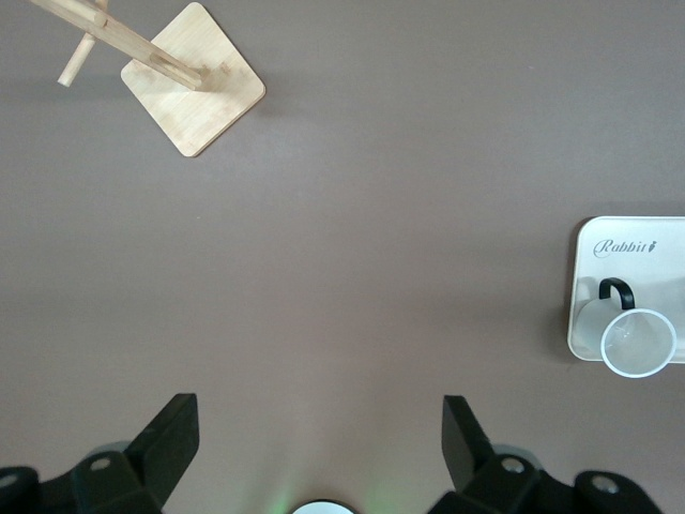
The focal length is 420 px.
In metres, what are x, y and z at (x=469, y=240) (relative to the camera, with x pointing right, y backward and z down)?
(0.185, -0.623, -0.032)

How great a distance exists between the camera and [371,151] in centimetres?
61.3

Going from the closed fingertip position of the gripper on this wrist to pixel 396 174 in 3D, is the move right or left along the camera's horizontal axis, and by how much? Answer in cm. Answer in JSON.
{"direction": "right", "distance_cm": 8.5}

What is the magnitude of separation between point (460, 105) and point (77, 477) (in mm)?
610

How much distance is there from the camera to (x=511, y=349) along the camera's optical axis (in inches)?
25.41

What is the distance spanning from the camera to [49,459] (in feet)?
2.419

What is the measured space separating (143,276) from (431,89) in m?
0.532

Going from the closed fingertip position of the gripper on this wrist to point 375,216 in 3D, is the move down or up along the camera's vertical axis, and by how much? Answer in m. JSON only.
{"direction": "up", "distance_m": 0.130}

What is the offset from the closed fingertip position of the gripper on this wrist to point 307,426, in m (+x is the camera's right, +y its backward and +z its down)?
(-0.054, -0.527, 0.214)

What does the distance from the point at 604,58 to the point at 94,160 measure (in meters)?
0.765

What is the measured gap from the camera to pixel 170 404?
0.142 m

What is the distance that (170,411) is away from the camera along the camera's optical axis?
0.135 m

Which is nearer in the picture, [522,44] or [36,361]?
[522,44]

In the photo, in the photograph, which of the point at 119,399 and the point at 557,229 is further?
the point at 119,399

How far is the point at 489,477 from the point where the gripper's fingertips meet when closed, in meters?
0.078

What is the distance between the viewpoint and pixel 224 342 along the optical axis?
0.677m

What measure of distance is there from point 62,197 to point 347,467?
64.2 centimetres

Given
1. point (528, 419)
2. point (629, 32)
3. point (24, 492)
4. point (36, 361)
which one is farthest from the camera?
point (36, 361)

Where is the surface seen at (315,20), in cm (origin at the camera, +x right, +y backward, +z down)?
(-4.4, -58.8, -34.4)

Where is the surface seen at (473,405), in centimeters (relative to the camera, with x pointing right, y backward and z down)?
(20.5, -66.4, 23.1)

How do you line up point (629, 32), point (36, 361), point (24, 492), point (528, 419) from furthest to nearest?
1. point (36, 361)
2. point (528, 419)
3. point (629, 32)
4. point (24, 492)

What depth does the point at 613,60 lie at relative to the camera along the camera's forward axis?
0.569 m

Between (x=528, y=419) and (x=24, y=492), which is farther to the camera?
(x=528, y=419)

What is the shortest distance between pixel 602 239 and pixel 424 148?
0.294 m

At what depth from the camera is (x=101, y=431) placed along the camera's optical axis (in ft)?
2.365

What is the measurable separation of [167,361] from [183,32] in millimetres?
511

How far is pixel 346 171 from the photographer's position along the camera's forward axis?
0.620m
